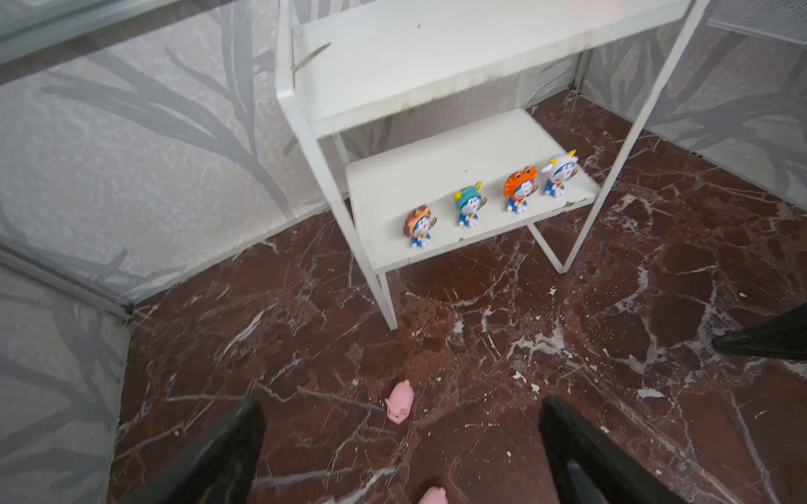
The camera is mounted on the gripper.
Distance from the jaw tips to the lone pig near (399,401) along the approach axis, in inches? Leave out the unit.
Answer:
7.4
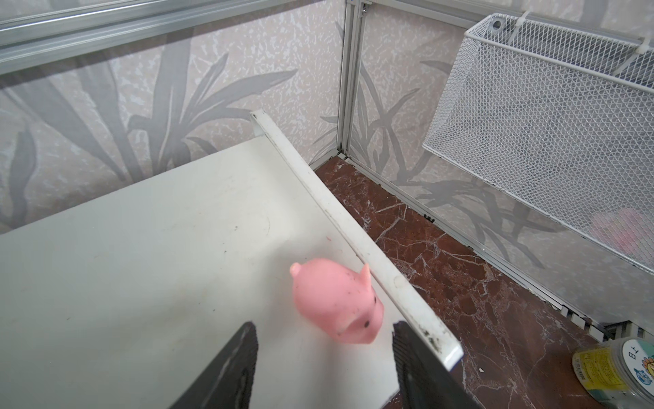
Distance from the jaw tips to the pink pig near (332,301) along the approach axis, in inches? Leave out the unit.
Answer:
0.4
